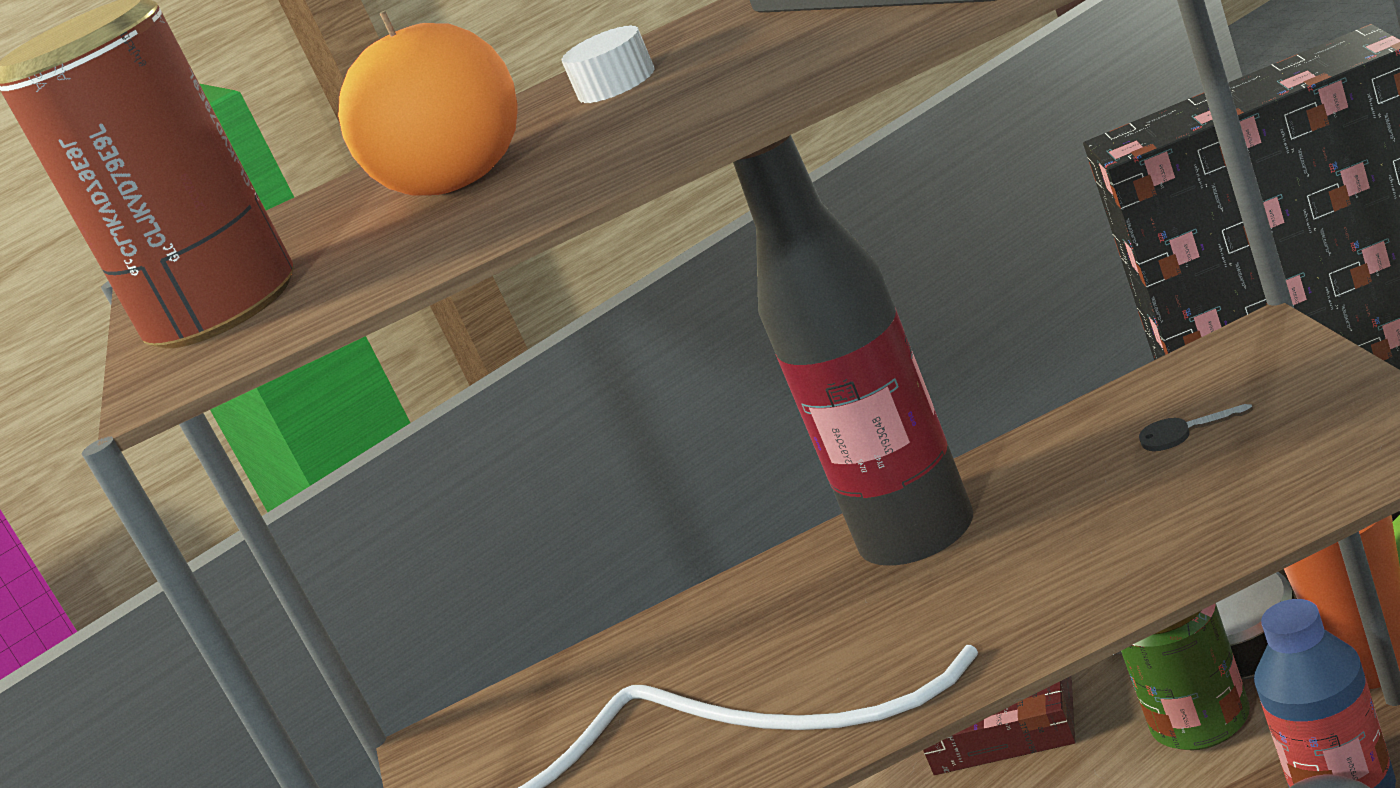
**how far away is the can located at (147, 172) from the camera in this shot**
Approximately 74 cm.

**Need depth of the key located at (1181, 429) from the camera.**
Approximately 97 cm.

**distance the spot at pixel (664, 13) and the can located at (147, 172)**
Approximately 309 cm.

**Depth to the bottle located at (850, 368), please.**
Approximately 91 cm.

